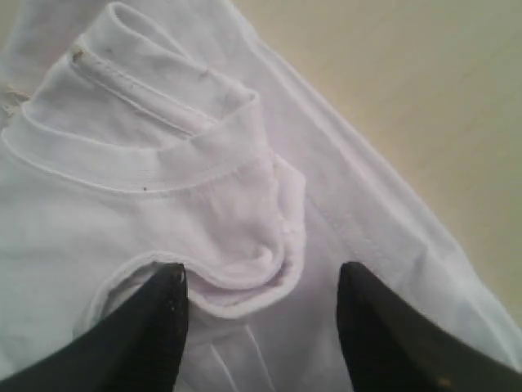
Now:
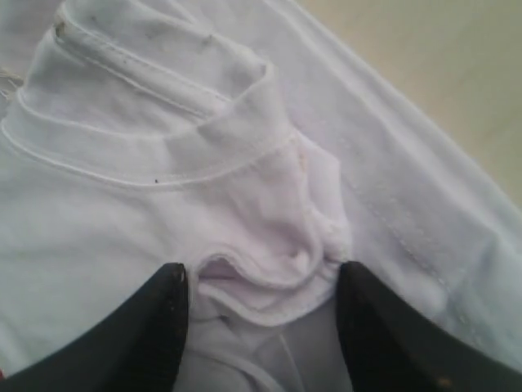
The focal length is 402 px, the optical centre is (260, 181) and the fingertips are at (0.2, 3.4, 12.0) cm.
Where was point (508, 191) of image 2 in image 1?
[436, 209]
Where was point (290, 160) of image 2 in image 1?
[266, 168]
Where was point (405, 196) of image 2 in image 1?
[357, 212]
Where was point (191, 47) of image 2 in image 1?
[190, 78]
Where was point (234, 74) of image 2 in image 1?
[225, 101]
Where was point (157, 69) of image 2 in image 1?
[158, 95]
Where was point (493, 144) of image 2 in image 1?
[424, 172]
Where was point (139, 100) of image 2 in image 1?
[137, 119]
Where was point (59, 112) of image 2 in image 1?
[59, 125]
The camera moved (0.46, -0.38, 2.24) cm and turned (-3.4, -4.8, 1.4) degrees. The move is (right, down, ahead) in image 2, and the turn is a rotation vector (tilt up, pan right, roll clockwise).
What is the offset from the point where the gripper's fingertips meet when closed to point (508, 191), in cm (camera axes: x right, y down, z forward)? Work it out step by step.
In image 1: (436, 209)
Lens distortion: small
Corrected for the turn = (436, 209) rotated by (3.4, 4.8, -1.4) degrees = (478, 181)
Disparity in x = 478 - 508 = -30 px
Pixels from centre = 478 - 260 = 218 px
Depth = (focal length * move right - pixels from centre * move ahead) / disparity = (402 * 0.46 - 218 * 2.24) / (-30) = (184.92 - 488.32) / (-30) = -303.4 / (-30) = 10.1 cm
Right of the camera = (x - centre x) * depth / focal length = (508 - 260) * 10.1 / 402 = 6.2 cm
Down from the camera = (y - centre y) * depth / focal length = (191 - 181) * 10.1 / 402 = 0.3 cm
Offset = (right, down, depth) - fingertips = (6.2, 0.3, 10.1) - (0.2, 3.4, 12.0) = (6.0, -3.1, -1.9) cm
Would closing now pinch that exact spot? no
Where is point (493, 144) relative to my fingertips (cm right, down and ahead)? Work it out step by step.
In image 1: (424, 172)
Lens distortion: small
Corrected for the turn = (424, 172) rotated by (3.4, 4.8, -1.4) degrees = (465, 143)
Disparity in x = 465 - 493 = -28 px
Pixels from centre = 465 - 260 = 205 px
Depth = (focal length * move right - pixels from centre * move ahead) / disparity = (402 * 0.46 - 205 * 2.24) / (-28) = (184.92 - 459.2) / (-28) = -274.28 / (-28) = 9.8 cm
Right of the camera = (x - centre x) * depth / focal length = (493 - 260) * 9.8 / 402 = 5.7 cm
Down from the camera = (y - centre y) * depth / focal length = (144 - 181) * 9.8 / 402 = -0.9 cm
Offset = (right, down, depth) - fingertips = (5.7, -0.9, 9.8) - (0.2, 3.4, 12.0) = (5.5, -4.3, -2.2) cm
Would closing now pinch that exact spot? no
